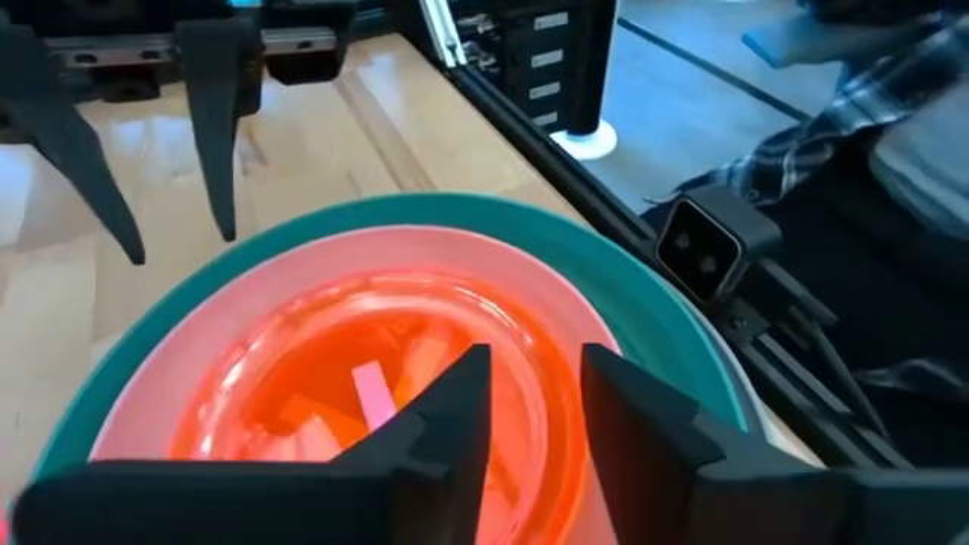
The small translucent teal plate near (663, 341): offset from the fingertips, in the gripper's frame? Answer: 6.4 centimetres to the right, 4.1 centimetres down, 9.0 centimetres forward
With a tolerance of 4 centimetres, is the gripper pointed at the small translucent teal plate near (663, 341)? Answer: No
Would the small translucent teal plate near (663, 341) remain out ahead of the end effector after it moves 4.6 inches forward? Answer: No
